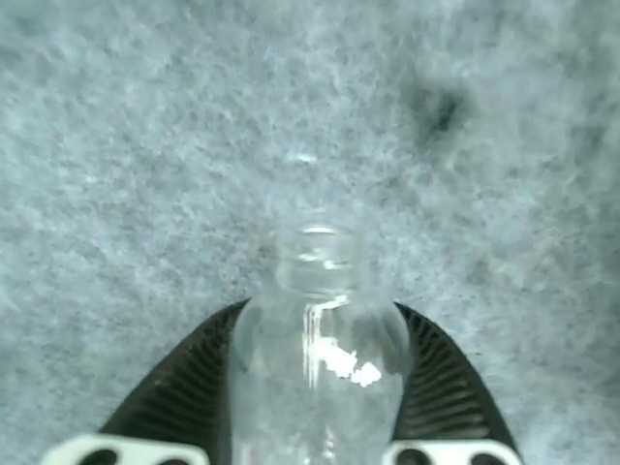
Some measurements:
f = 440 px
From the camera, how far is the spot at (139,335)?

120 mm

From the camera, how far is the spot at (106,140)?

103 mm

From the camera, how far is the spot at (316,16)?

96 mm

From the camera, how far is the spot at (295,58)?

98 mm

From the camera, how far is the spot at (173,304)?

117 mm

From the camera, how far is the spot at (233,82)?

100 mm

